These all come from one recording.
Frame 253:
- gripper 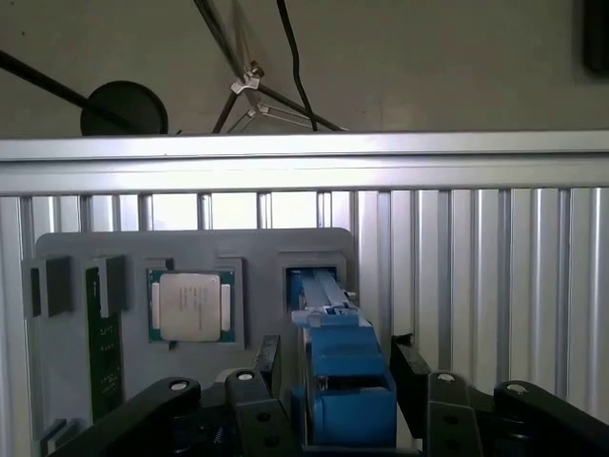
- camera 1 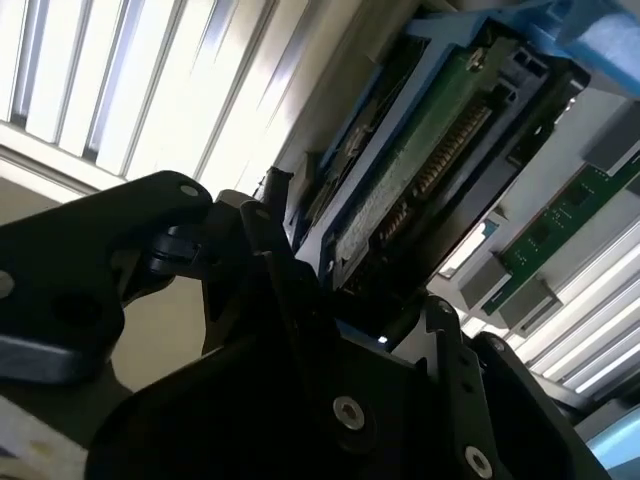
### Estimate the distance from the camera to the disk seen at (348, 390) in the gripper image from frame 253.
8.9 cm

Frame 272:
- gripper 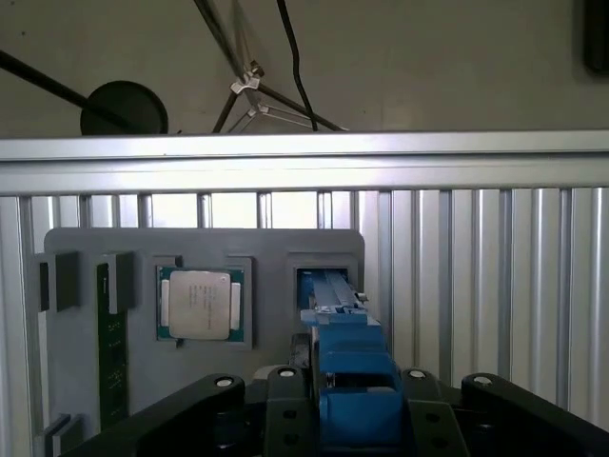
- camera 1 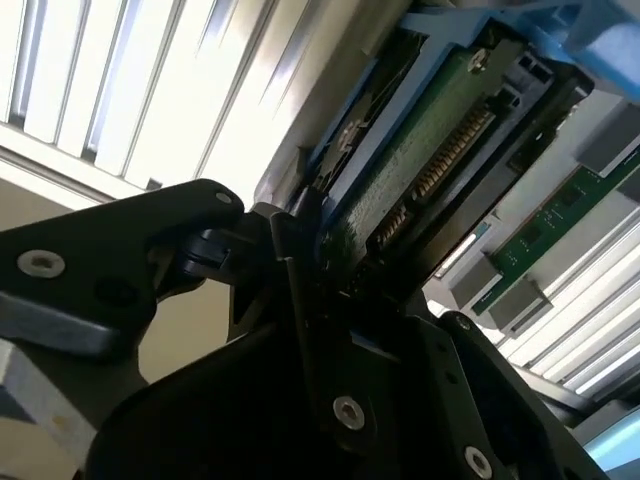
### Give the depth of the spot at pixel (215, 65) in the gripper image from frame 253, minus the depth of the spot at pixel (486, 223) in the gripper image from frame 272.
78.3 cm

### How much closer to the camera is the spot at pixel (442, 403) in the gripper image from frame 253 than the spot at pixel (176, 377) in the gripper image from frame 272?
15.8 cm

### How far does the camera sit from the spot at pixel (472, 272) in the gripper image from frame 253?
24.8 cm

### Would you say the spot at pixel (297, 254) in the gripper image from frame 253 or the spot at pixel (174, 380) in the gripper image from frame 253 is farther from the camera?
The spot at pixel (297, 254) in the gripper image from frame 253

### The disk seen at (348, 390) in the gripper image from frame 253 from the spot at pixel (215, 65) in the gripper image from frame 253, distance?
109.4 cm

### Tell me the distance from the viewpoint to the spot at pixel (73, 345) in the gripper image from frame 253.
24.1 cm

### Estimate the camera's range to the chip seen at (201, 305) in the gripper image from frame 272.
22.5 cm

